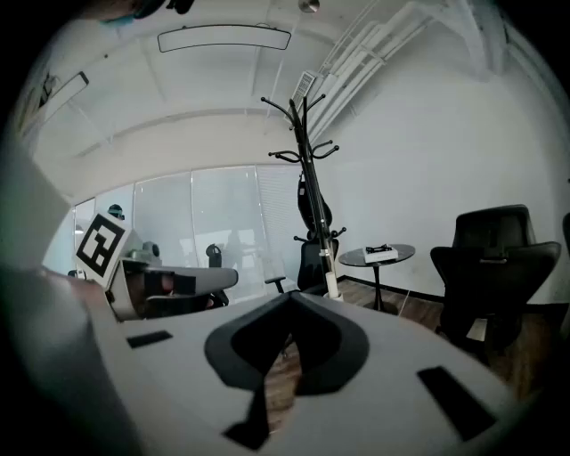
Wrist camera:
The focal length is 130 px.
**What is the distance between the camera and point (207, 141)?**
1.920 metres

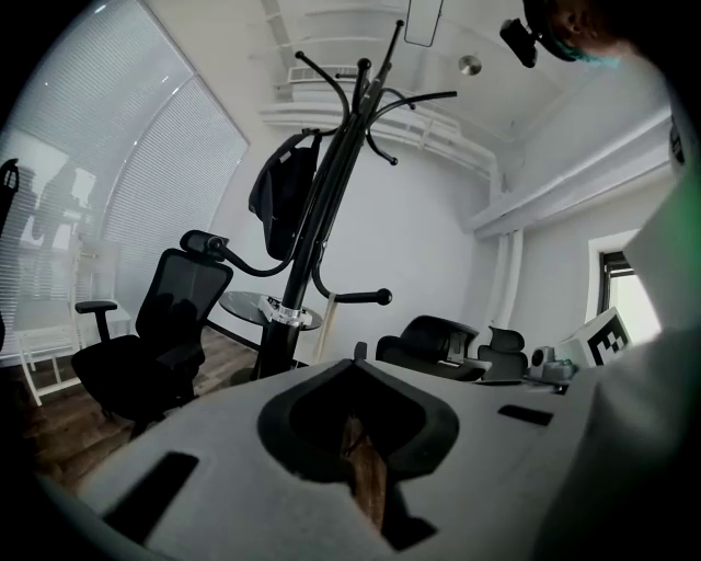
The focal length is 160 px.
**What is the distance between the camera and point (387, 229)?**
1.659 metres

